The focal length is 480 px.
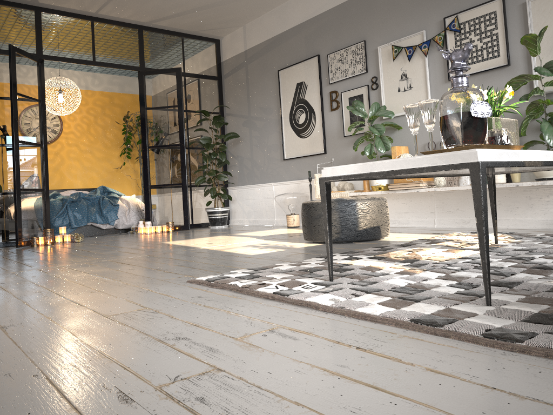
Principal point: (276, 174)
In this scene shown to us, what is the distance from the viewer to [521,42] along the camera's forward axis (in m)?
3.71

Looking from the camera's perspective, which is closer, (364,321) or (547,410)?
(547,410)

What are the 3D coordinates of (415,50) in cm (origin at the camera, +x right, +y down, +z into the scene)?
(140, -125, 482)

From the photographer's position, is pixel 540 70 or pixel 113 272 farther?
pixel 540 70

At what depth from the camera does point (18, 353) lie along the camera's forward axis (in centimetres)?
135

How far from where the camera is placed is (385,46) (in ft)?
16.8

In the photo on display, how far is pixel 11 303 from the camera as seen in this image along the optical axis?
6.86ft

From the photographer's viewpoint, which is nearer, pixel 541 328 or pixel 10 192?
pixel 541 328

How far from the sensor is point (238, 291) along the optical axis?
2.01 m

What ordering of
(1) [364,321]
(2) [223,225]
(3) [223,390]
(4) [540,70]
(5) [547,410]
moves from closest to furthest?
(5) [547,410] → (3) [223,390] → (1) [364,321] → (4) [540,70] → (2) [223,225]

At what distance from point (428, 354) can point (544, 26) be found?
3.65 meters

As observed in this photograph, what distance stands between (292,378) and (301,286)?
3.00ft

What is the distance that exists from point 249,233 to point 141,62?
124 inches

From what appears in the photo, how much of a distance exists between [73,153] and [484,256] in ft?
27.9

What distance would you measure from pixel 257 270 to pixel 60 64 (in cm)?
745

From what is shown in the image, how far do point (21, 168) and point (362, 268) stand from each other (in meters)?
4.65

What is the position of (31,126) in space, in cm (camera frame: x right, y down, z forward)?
(-294, -58, 572)

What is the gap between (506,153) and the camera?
1.62 meters

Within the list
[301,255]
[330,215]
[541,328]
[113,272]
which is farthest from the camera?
[301,255]

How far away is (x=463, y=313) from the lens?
141cm

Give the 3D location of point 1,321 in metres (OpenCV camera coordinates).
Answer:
(-1.01, 0.54, 1.77)

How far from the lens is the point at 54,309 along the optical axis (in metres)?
1.94

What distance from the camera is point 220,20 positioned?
22.8ft
